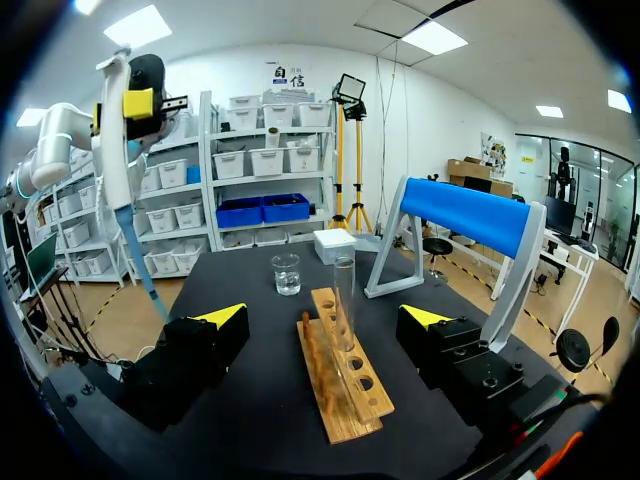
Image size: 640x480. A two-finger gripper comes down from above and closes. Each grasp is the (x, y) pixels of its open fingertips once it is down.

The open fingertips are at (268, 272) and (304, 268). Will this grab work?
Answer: Yes

